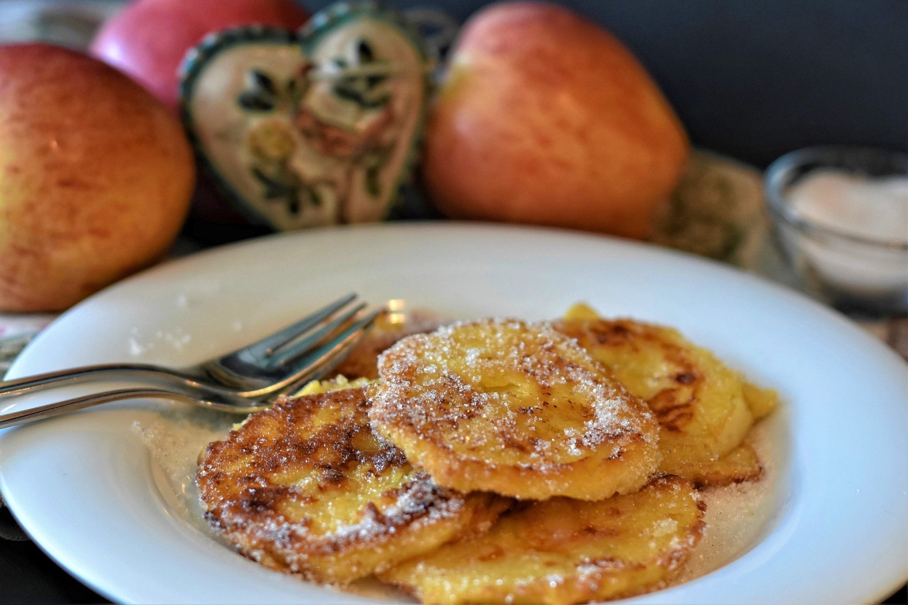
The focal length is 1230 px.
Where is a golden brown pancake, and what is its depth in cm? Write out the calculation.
Location: (328, 491)
Edge pixels: (200, 464), (488, 524)
Apparent size = sqrt((488 - 200)^2 + (524 - 464)^2) = 294 px
Actual size: about 7.0 cm
Distance from the camera = focal length * actual size / apparent size = 1230 * 7.0 / 294 = 29.3 cm
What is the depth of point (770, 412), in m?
0.35
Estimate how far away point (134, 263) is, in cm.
40.2
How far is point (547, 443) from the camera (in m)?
0.29
